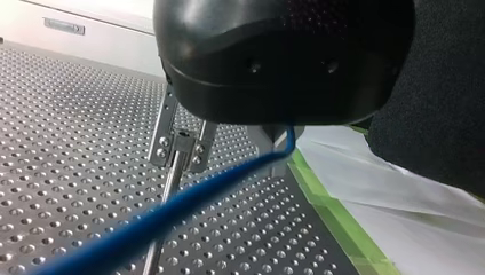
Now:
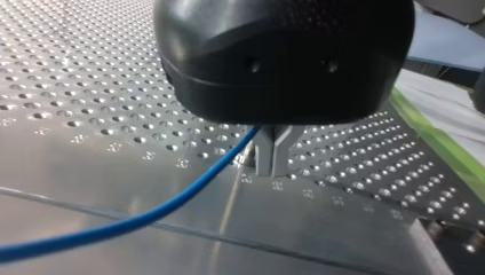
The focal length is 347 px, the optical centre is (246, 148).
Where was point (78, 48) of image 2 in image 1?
out of view
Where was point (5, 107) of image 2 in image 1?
out of view
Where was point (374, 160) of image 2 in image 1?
[272, 264]
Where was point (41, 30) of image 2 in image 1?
out of view
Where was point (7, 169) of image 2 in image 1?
out of view
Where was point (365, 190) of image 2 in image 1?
out of view
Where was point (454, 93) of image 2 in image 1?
[352, 139]
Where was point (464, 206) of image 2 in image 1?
out of view
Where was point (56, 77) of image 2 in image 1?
out of view
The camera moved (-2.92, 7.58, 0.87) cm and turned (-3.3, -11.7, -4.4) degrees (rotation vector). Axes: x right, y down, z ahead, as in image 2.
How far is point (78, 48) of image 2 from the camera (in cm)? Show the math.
In image 1: out of view, so can't triangulate
Depth: about 32.7 cm
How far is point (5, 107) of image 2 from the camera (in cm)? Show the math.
In image 1: out of view, so can't triangulate
Depth: about 20.8 cm
